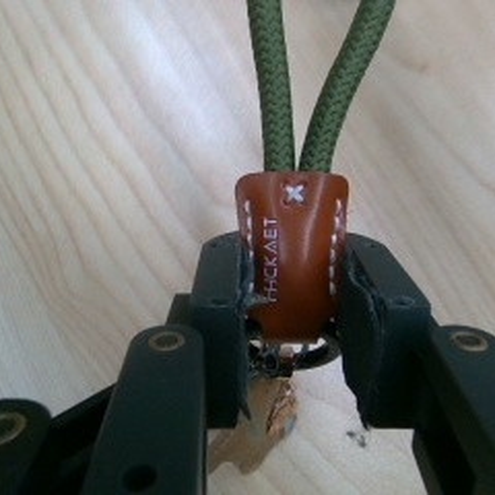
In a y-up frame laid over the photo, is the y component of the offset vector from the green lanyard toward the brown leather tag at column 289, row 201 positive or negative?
negative

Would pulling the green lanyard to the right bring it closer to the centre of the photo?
no

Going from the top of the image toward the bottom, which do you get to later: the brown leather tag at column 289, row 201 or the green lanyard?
the brown leather tag

